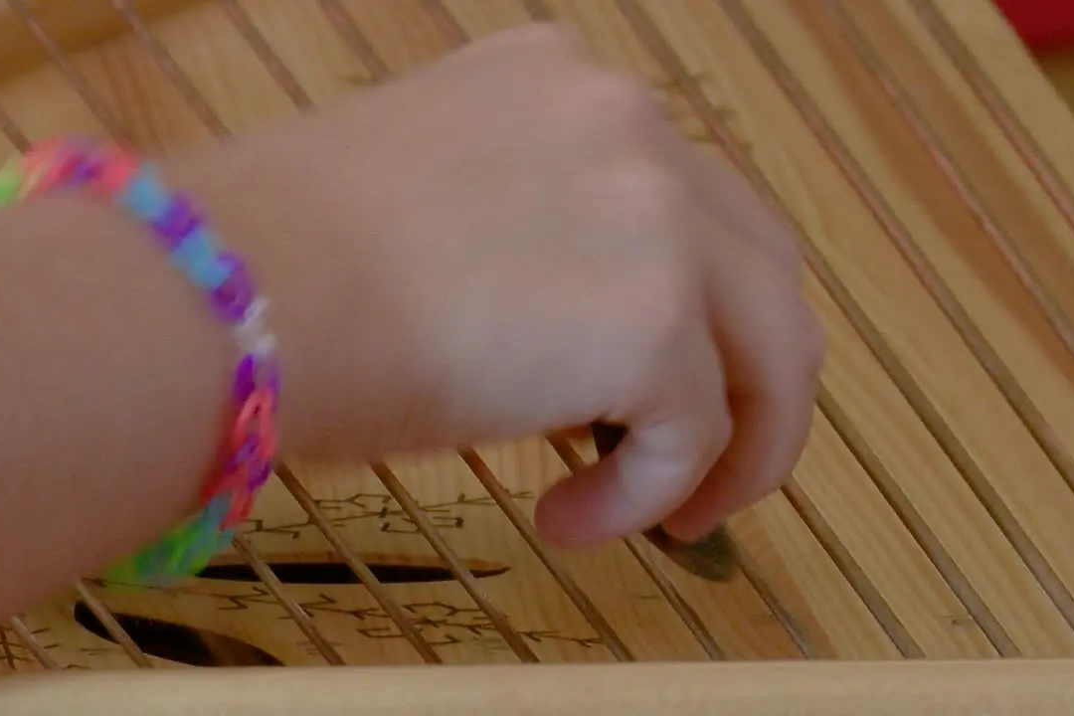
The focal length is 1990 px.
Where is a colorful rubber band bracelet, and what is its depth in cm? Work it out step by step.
Pixel: (224, 302)
Endpoints: (93, 141), (239, 520)
Apparent span = sqrt((239 - 93)^2 + (520 - 141)^2) = 406 px
Physical span ≈ 5.5 cm
Distance = focal length * physical span / apparent span = 1990 * 5.5 / 406 = 27.0 cm
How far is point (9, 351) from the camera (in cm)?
24.8
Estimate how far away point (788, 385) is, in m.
0.303
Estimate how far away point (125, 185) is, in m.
0.270
